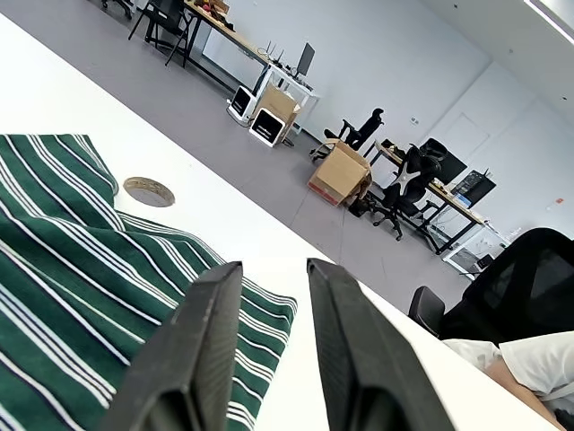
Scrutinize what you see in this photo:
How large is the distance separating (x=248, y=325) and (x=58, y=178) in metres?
0.216

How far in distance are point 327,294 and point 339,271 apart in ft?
0.040

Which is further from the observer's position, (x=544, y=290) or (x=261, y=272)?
(x=544, y=290)

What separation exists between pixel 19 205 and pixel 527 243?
1138 mm

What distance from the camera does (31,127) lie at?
26.7cm

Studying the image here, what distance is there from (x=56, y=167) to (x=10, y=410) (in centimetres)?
20.3

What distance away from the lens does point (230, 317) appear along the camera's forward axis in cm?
7.8

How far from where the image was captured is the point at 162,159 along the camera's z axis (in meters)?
0.359

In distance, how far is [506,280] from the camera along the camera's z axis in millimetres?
852

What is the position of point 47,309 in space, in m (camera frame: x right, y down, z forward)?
(-0.148, 0.047, 0.168)

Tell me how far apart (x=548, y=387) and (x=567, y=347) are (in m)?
0.106

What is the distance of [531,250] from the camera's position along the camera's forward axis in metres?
0.827

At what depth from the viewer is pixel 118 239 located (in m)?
0.215

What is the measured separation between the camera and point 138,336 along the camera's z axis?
0.186 metres

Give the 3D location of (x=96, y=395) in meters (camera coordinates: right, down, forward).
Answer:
(-0.109, 0.094, 0.156)

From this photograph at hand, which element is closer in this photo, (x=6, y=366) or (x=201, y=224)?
(x=6, y=366)

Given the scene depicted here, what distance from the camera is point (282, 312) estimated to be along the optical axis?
0.281 metres

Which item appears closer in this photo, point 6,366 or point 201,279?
point 201,279

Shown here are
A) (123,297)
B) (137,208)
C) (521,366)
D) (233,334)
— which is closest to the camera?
(233,334)

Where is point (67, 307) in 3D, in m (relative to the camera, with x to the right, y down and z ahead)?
(-0.139, 0.048, 0.174)

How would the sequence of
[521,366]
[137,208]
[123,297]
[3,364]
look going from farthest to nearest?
[521,366], [137,208], [123,297], [3,364]

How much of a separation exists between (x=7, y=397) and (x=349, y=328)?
0.184 meters

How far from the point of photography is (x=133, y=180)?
0.302 meters
